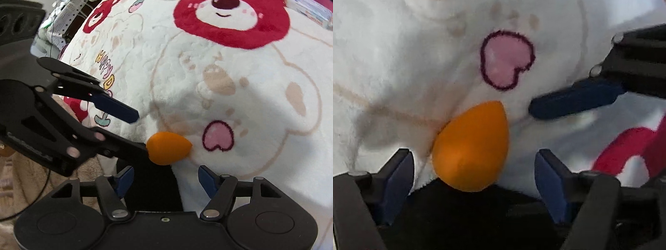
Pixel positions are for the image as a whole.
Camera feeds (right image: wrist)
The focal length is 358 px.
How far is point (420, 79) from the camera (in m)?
0.19
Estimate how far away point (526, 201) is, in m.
0.22
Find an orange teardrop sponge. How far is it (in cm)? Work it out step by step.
Pixel: (471, 145)
Endpoints: (435, 174), (509, 129)
Apparent size = √((509 − 435)² + (174 − 129)²) = 87 px
True size ≈ 4.6 cm
Depth = focal length × true size / apparent size = 358 × 4.6 / 87 = 18.9 cm
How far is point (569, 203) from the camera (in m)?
0.10
